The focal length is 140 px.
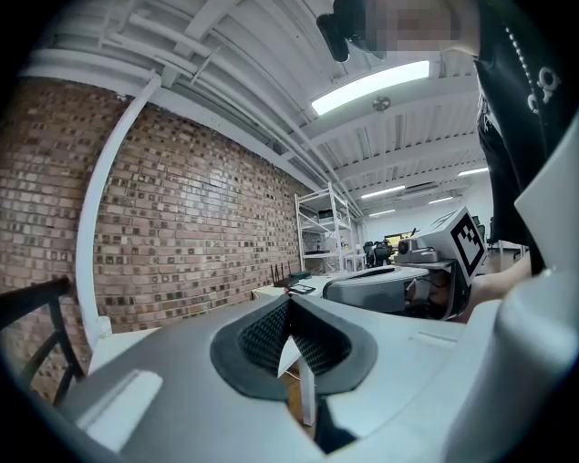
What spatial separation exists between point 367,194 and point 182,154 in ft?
16.57

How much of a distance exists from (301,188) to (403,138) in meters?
2.50

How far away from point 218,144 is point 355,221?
5.26 m

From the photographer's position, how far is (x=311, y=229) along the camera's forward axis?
7.298 feet

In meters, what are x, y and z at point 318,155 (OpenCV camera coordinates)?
(0.493, -1.289, 2.116)

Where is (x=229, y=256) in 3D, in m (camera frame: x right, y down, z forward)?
(-0.535, 0.225, 1.161)

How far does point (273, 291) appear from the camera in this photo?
1.14 m

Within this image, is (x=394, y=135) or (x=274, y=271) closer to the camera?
(x=274, y=271)

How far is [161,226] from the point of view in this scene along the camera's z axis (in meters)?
0.74

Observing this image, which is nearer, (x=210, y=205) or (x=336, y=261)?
(x=210, y=205)

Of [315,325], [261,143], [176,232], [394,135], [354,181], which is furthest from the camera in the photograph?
[354,181]

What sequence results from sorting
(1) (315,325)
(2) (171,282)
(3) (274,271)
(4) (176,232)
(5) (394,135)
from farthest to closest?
(5) (394,135), (3) (274,271), (4) (176,232), (2) (171,282), (1) (315,325)

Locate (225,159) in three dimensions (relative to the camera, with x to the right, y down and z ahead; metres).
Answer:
(-0.667, -0.755, 1.259)

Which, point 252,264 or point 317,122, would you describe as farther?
point 317,122

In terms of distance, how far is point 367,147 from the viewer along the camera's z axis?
98.14 inches

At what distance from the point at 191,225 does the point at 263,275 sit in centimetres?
88.8

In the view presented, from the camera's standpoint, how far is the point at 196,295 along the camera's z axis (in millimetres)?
859

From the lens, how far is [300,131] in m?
1.58

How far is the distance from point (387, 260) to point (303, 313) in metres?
4.17

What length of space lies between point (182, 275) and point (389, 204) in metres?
6.28

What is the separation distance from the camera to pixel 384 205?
4817mm

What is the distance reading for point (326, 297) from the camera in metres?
0.13

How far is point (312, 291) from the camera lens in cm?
107.1
